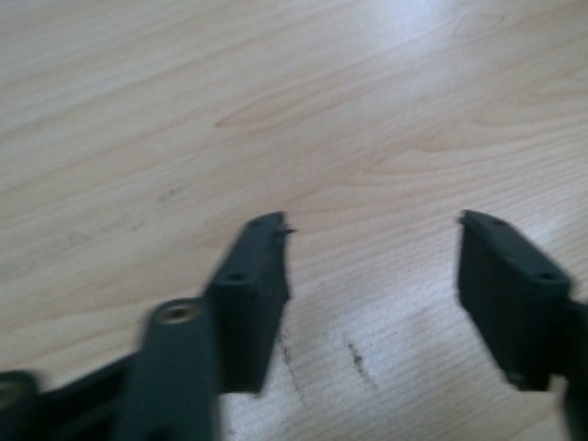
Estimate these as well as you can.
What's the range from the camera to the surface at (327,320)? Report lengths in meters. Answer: approx. 0.138 m
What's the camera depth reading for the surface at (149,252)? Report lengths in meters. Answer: approx. 0.160 m
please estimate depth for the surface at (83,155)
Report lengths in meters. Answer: approx. 0.188 m
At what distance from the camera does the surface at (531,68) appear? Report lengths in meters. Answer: approx. 0.178 m
